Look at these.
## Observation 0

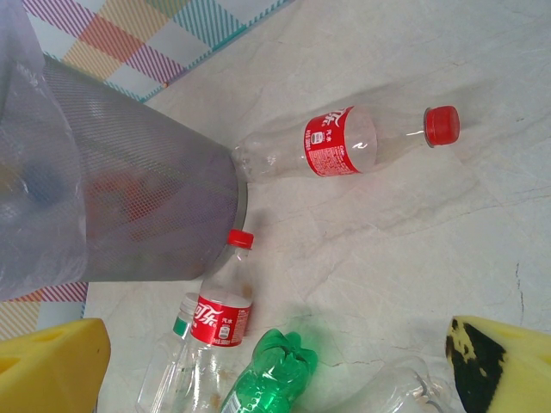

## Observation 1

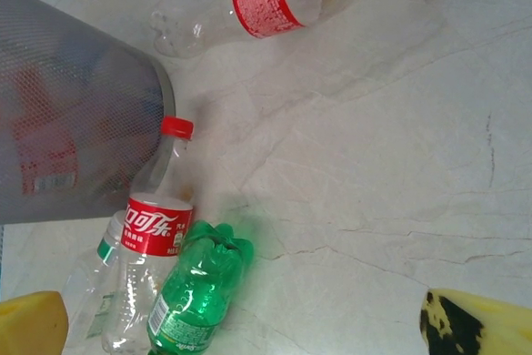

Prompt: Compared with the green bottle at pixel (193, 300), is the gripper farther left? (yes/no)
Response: No.

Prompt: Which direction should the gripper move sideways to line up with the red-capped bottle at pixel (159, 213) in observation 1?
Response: left

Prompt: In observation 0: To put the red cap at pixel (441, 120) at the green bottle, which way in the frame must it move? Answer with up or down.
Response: down

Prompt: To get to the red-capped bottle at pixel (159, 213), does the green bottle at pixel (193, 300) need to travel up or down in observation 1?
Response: up

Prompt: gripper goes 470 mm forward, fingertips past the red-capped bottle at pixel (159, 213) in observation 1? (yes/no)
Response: Yes.

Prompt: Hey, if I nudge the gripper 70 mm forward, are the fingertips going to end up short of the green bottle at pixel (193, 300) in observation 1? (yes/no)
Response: Yes.

